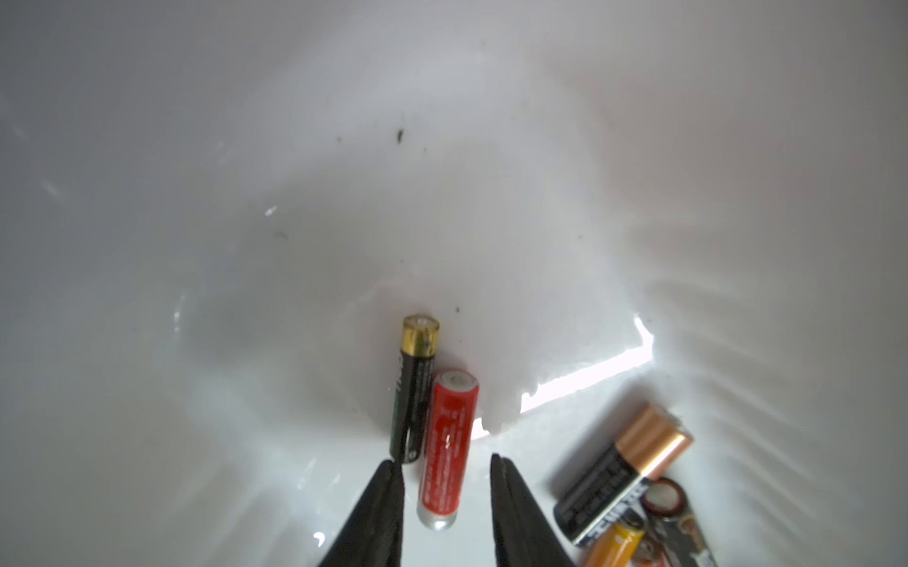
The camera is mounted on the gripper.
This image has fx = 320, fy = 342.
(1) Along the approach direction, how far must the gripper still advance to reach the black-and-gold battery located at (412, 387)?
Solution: 0.012 metres
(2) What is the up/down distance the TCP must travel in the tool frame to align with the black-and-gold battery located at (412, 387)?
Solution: 0.021 metres up
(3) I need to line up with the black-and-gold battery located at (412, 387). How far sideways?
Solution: 0.011 metres left
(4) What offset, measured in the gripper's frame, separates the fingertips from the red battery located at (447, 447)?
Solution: 0.000 metres left, 0.007 metres up, 0.003 metres forward
